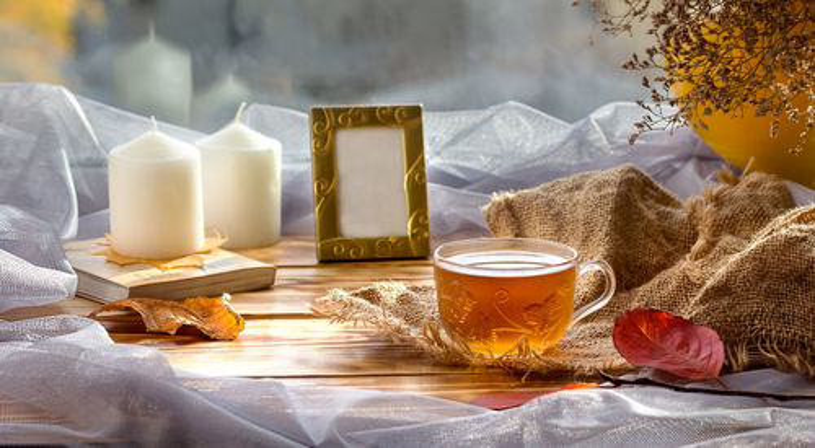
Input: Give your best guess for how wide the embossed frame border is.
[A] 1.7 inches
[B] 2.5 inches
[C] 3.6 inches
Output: C
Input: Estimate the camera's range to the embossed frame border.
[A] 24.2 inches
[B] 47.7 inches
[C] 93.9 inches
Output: B
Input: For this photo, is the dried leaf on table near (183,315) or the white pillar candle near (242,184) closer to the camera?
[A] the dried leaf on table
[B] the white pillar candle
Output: A
